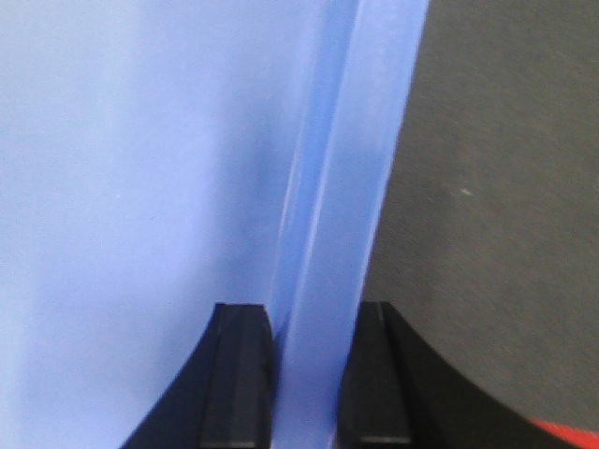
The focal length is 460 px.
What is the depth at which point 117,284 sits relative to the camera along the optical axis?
0.568 ft

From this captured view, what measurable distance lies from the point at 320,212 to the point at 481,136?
21.9 cm

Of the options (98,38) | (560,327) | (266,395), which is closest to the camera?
(266,395)

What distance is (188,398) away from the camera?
77 millimetres

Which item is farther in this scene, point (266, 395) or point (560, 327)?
point (560, 327)

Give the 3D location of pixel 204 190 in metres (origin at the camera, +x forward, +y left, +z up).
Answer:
(0.174, 0.035, 0.007)

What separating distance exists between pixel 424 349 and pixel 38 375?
15.0cm

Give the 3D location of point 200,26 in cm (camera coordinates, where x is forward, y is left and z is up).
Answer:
(16.9, 3.6, 6.6)

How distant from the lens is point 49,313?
6.75 inches

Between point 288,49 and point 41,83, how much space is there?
8.8 centimetres

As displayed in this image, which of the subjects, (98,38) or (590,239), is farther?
(590,239)

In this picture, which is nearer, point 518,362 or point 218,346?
point 218,346

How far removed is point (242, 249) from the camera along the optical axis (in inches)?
6.95

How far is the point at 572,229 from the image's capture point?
0.292 meters

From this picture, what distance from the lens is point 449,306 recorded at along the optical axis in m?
0.289

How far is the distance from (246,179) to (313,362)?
94 millimetres

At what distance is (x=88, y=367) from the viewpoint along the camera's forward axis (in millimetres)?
174

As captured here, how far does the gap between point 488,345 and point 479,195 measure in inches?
3.35

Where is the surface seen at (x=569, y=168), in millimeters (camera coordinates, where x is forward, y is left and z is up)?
(294, -170, 25)

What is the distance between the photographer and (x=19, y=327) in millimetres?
170

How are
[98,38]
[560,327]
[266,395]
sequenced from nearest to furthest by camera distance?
[266,395] < [98,38] < [560,327]

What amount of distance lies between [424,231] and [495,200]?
0.148ft

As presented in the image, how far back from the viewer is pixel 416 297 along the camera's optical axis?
0.950 feet
